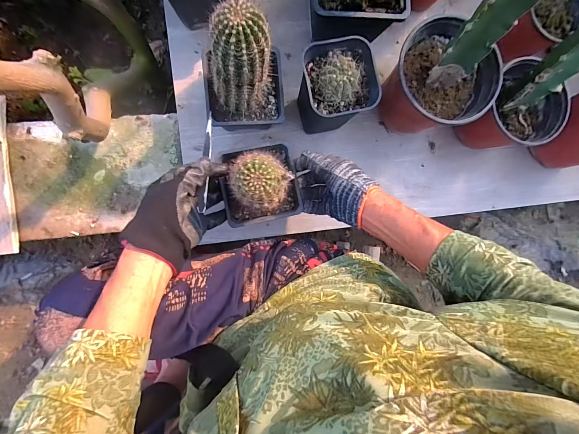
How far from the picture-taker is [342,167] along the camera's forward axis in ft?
1.179

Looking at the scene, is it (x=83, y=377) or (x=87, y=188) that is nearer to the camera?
(x=83, y=377)

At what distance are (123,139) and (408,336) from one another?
0.513 metres

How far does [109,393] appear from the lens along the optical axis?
226 millimetres

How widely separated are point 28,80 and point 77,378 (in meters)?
0.247

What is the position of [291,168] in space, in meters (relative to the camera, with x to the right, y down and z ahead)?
(0.004, -0.072, 0.420)

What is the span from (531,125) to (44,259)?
3.489ft

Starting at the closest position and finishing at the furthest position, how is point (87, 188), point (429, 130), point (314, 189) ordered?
point (314, 189)
point (87, 188)
point (429, 130)

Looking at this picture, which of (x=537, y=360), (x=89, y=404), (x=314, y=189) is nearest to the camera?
(x=537, y=360)

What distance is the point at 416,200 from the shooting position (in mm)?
542

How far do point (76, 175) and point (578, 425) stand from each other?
61.9 centimetres

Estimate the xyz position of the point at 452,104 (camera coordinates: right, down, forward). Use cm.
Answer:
(25.6, -17.6, 44.6)

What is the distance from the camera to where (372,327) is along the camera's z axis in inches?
8.33

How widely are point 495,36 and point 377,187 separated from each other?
22.9cm

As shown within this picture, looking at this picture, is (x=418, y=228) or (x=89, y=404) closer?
(x=89, y=404)

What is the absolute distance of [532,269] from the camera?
26.8 centimetres

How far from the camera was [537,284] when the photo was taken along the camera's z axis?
252 millimetres

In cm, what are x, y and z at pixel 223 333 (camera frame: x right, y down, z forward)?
(-7.7, 13.7, 33.5)

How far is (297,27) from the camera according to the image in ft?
1.642

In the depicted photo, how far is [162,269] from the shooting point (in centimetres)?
29.1

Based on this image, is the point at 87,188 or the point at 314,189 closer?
the point at 314,189

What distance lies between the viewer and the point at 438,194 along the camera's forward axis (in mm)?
546

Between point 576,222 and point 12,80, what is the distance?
4.246ft
